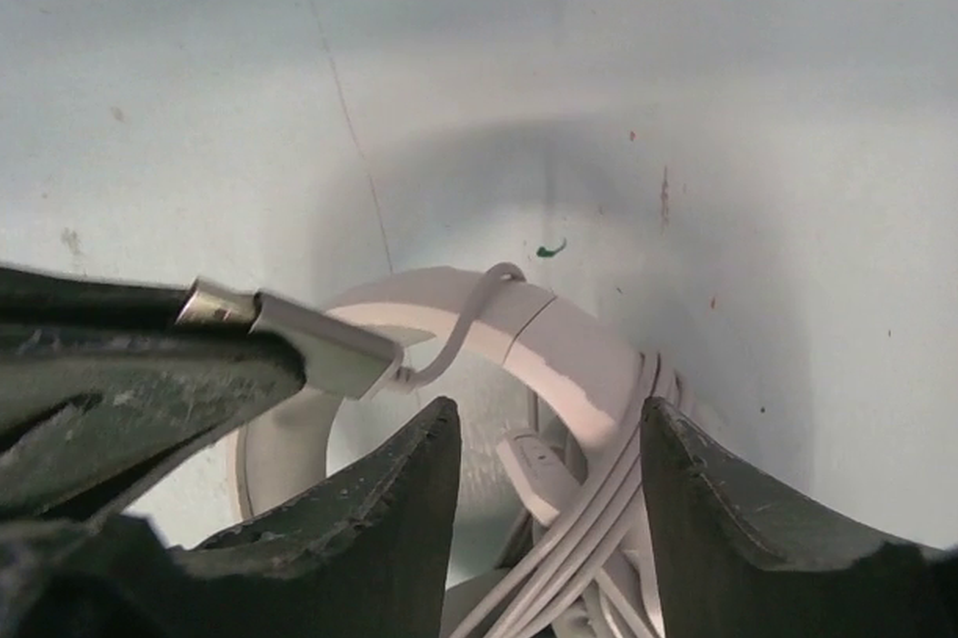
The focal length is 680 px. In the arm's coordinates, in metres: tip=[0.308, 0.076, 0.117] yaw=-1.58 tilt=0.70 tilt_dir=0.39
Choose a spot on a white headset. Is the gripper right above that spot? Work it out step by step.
White headset: pixel (580, 587)
Where the gripper would land: (602, 350)
Error right in the picture ≈ 0.003 m
Error up in the picture ≈ -0.057 m
Picture right, in the arm's axes = (cos(yaw), sin(yaw)) = (cos(-1.58), sin(-1.58)) = (-0.009, -1.000)
Picture up, in the arm's axes = (-sin(yaw), cos(yaw)) = (1.000, -0.009)
Move = error right × picture right + error up × picture up = 0.003 × (-0.009, -1.000) + (-0.057) × (1.000, -0.009) = (-0.057, -0.002) m
Goal = tip + move = (0.308, 0.076) + (-0.057, -0.002) = (0.251, 0.074) m
Length of the move = √((-0.057)² + (-0.002)²) = 0.057 m
Lined up (within 0.02 m)? 0.057 ≥ 0.02, so no
